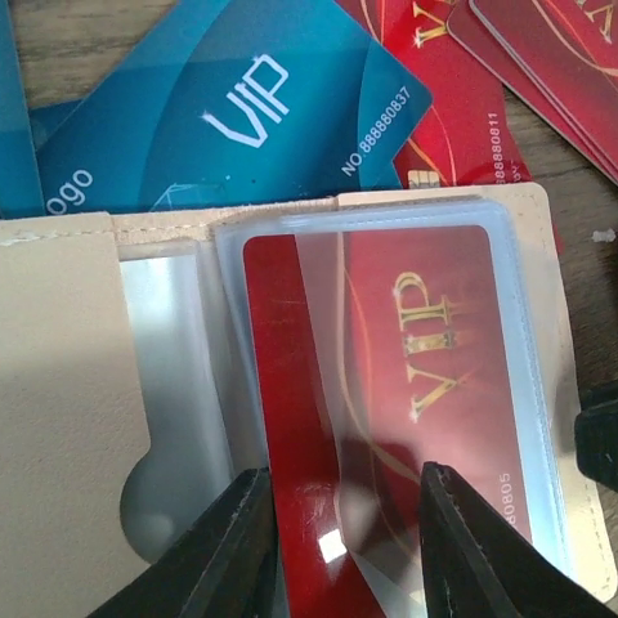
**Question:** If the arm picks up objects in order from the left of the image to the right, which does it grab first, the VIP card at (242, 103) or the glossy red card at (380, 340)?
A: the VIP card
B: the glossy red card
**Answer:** A: the VIP card

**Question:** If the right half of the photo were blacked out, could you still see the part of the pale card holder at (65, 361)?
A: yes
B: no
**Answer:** A: yes

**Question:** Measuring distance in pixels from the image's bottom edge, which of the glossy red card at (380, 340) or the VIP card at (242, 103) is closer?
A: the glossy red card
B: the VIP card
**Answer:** A: the glossy red card

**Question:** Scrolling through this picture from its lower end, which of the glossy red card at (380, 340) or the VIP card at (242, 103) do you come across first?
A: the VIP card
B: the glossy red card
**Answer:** B: the glossy red card

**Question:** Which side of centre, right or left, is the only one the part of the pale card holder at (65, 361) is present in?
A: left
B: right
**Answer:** A: left

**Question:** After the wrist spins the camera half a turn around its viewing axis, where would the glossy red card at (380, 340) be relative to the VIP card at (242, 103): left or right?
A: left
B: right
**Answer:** A: left

